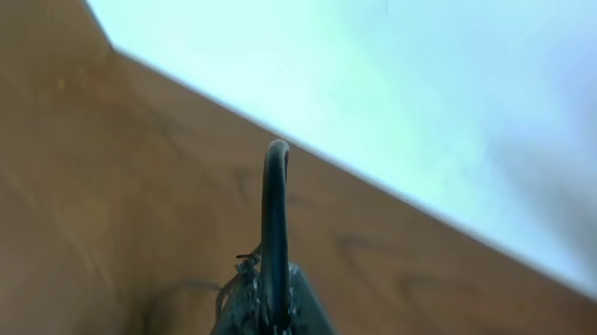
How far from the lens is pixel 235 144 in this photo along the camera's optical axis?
27.21 inches

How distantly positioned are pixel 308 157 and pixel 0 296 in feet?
1.69

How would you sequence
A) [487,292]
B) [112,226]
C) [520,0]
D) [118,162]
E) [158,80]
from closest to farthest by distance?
[520,0]
[487,292]
[112,226]
[118,162]
[158,80]

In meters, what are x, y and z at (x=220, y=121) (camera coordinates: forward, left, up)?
(0.729, 0.142, 0.085)

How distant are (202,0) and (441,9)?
0.35 metres

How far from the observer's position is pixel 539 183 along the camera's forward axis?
417mm

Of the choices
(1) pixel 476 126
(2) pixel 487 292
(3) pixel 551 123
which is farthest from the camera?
(2) pixel 487 292

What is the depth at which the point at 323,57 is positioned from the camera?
0.48 meters

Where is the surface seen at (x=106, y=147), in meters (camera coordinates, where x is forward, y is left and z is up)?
(0.730, 0.359, 0.037)

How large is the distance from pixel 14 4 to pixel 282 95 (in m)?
0.57

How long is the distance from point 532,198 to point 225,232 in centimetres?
38.5

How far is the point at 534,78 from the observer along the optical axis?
1.111ft

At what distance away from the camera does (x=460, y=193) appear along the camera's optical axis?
50.6 cm

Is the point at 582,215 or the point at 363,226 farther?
the point at 363,226

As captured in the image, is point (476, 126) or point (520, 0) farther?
point (476, 126)

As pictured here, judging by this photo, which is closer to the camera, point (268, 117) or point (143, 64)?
point (268, 117)

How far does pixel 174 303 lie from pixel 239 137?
0.29 m

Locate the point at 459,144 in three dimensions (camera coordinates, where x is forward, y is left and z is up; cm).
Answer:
(44.6, -16.9, 2.4)

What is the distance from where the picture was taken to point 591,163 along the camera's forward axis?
36.5 cm

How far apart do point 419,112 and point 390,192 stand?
6.96 inches

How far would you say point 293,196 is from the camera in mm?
616

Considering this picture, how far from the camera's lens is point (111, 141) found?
0.74 metres

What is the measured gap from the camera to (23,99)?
0.82 metres
